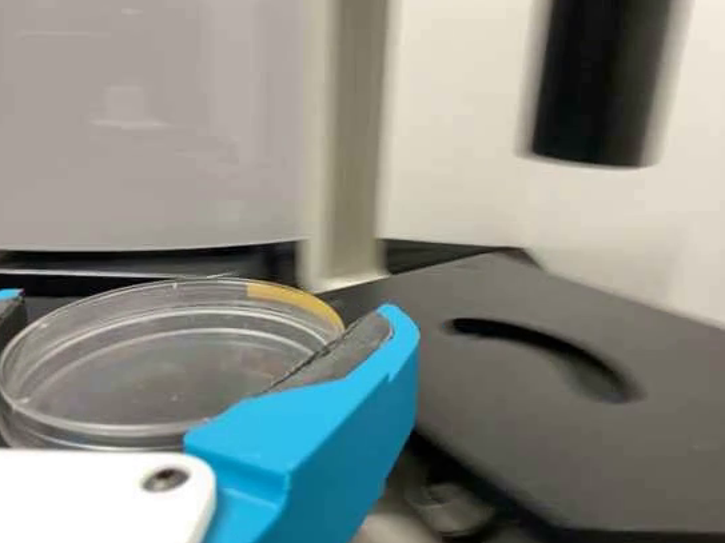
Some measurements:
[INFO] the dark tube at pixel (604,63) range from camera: 19.1 centimetres
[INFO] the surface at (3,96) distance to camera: 34.6 centimetres
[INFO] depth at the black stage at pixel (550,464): 16.9 centimetres
